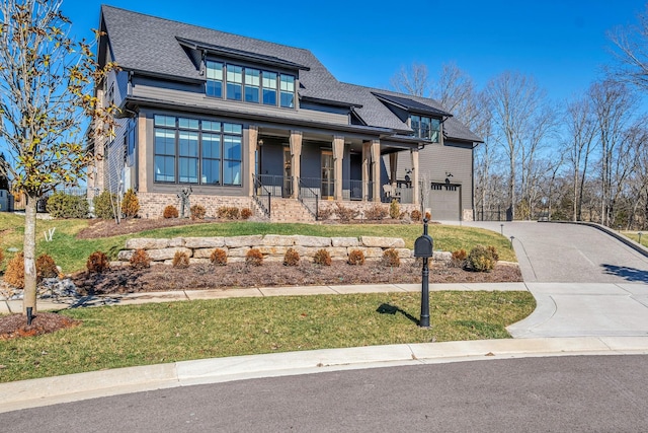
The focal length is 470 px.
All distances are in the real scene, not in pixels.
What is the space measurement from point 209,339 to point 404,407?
10.3ft

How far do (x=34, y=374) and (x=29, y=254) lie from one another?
218cm

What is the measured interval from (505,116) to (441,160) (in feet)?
63.8

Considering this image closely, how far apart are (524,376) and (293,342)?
301 centimetres

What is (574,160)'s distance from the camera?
45.7 meters

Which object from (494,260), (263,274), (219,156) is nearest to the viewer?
(263,274)

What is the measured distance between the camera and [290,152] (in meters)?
24.2

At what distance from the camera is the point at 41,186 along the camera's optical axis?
6.54 metres

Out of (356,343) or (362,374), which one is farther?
(356,343)

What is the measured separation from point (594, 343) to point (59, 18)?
934cm

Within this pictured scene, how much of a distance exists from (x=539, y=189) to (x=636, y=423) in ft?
178

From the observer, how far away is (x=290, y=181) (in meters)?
24.7

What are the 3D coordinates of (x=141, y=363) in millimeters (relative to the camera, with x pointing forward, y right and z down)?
(5594, -2182, 1753)

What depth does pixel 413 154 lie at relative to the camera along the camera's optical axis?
2714 cm

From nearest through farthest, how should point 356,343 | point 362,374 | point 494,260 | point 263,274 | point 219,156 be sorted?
point 362,374, point 356,343, point 263,274, point 494,260, point 219,156

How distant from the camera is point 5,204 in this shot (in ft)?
85.9

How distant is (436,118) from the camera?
31.9 m

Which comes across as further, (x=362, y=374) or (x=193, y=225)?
(x=193, y=225)

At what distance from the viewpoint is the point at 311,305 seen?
8.64 metres

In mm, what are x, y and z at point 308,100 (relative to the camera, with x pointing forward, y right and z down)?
(24875, -833, -6128)

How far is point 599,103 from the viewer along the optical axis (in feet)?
140

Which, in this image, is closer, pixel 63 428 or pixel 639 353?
pixel 63 428

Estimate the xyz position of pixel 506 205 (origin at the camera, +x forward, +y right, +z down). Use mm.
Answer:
(54000, 21064, -1284)
